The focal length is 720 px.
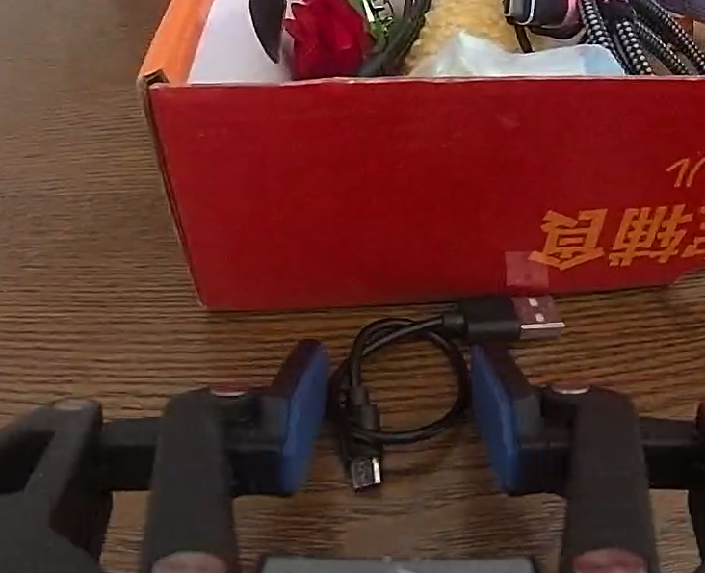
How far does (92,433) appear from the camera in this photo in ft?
0.309

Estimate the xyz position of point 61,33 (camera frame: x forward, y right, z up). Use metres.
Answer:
(0.335, -0.153, 0.126)

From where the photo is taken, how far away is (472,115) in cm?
14.5

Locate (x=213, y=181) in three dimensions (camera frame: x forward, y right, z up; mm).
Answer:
(160, -32, 23)

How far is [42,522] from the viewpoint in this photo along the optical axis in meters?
0.069

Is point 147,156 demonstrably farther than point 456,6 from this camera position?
Yes

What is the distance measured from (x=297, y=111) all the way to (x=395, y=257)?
0.162 ft

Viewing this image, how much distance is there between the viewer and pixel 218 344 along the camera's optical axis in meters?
0.191

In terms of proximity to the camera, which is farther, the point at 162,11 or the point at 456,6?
the point at 162,11

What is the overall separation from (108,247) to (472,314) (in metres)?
0.115

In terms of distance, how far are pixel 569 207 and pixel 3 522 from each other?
0.140 m

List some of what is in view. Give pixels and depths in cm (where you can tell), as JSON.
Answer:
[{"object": "red cardboard box", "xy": [601, 203], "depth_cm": 16.5}, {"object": "black USB cable", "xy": [408, 392]}]

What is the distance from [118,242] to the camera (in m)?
0.221

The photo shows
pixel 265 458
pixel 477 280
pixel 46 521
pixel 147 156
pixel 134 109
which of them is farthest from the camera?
pixel 134 109

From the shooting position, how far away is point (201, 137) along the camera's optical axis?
15.0 centimetres

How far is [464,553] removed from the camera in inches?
5.72

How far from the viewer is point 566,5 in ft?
0.657

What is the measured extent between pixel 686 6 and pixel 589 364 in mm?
213
